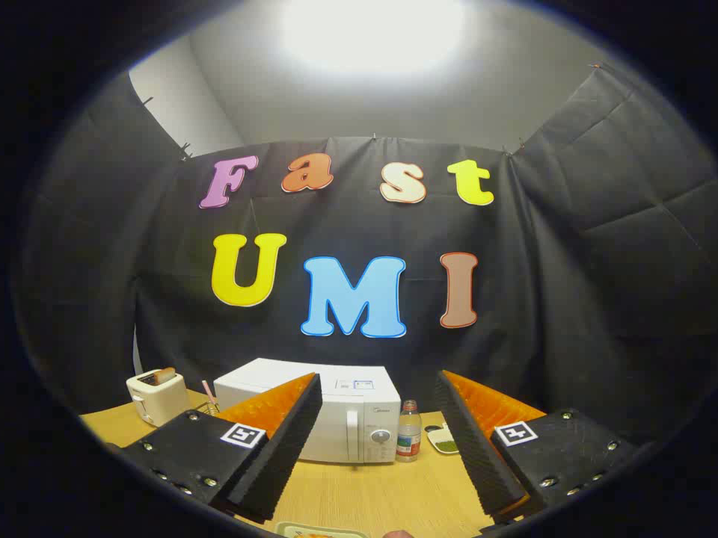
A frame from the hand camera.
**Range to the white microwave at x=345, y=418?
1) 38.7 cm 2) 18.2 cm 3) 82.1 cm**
1

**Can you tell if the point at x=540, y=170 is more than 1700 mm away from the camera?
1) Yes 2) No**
2

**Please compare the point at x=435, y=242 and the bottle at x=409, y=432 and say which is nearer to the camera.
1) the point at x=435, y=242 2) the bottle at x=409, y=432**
2

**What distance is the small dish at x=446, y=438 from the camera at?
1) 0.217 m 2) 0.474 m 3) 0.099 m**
2

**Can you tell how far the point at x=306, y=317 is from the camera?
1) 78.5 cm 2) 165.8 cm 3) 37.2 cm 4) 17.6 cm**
1

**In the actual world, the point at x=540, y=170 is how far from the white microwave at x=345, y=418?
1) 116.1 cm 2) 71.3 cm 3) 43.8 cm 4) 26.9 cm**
1

